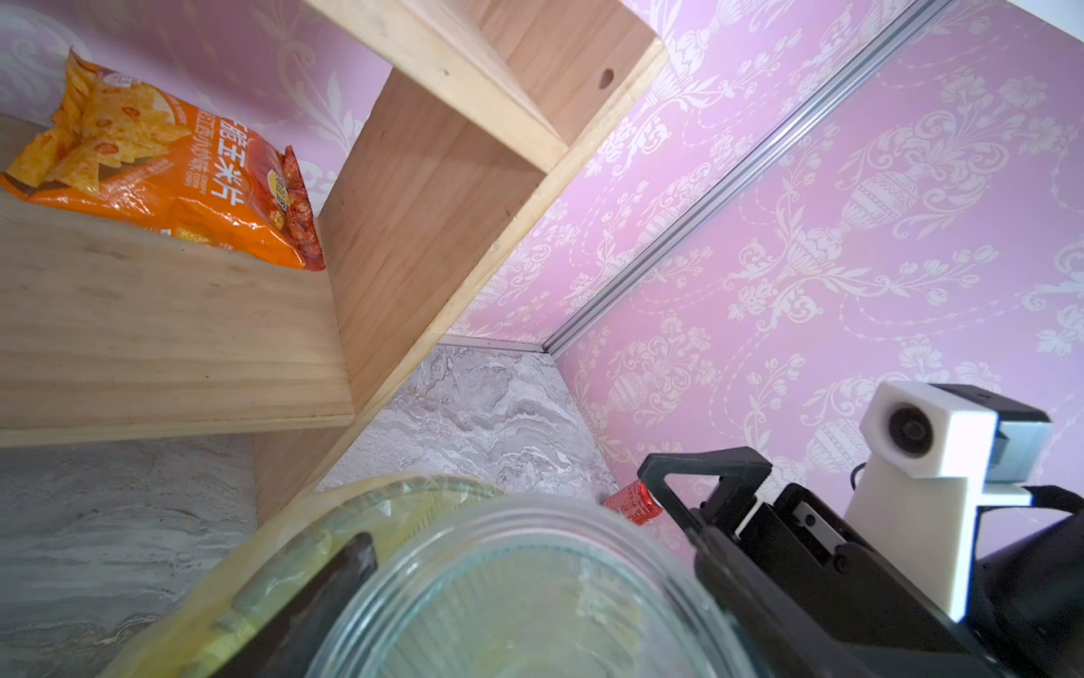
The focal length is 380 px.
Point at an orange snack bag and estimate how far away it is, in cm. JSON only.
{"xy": [137, 159], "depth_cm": 22.0}
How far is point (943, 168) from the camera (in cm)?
59.4
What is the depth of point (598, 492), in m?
0.766
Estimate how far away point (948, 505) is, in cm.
15.4
